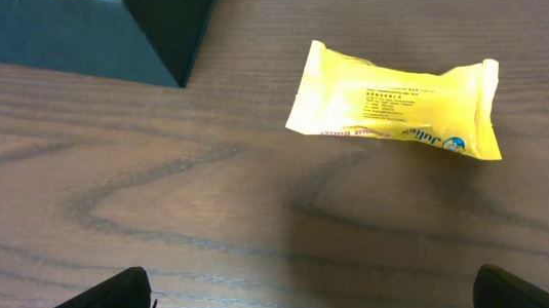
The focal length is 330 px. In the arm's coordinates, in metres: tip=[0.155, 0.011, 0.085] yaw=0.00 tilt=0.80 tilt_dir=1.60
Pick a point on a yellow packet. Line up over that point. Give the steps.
Yellow packet: at (361, 100)
Where the gripper would land: (311, 295)
Offset right in the picture ≈ 0.030 m
Offset up in the picture ≈ 0.112 m
Picture right, in the arm's axes = (cos(yaw), sin(yaw)) = (cos(0.00), sin(0.00)) = (1.000, 0.000)
Picture up, in the arm's axes = (-sin(yaw), cos(yaw)) = (0.000, 1.000)
Move = offset right · picture right + offset up · picture up = 0.030 · (1.000, 0.000) + 0.112 · (0.000, 1.000) = (0.030, 0.112) m
Goal = tip + move = (0.155, 0.011) + (0.030, 0.112) = (0.185, 0.123) m
Length of the move = √(0.030² + 0.112²) = 0.116 m
Lined up to begin with (within 0.02 m)? 0.116 ≥ 0.02, so no
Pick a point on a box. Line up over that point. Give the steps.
Box: at (123, 34)
Where the gripper would land: (311, 295)
Offset right in the picture ≈ -0.107 m
Offset up in the picture ≈ 0.137 m
Picture right, in the arm's axes = (cos(yaw), sin(yaw)) = (cos(0.00), sin(0.00)) = (1.000, 0.000)
Picture up, in the arm's axes = (-sin(yaw), cos(yaw)) = (0.000, 1.000)
Move = offset right · picture right + offset up · picture up = -0.107 · (1.000, 0.000) + 0.137 · (0.000, 1.000) = (-0.107, 0.137) m
Goal = tip + move = (0.155, 0.011) + (-0.107, 0.137) = (0.048, 0.148) m
Length of the move = √((-0.107)² + 0.137²) = 0.174 m
Lined up to begin with (within 0.02 m)? 0.174 ≥ 0.02, so no
